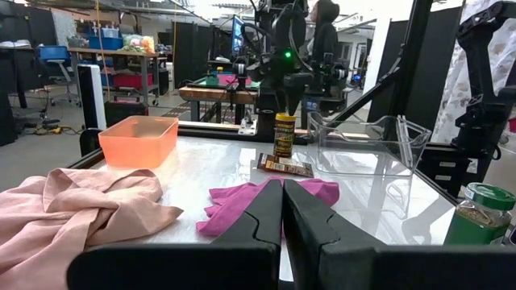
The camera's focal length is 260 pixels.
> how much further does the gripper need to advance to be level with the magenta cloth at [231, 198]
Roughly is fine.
24cm
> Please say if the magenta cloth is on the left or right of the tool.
left
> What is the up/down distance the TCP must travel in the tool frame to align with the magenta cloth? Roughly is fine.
15cm down
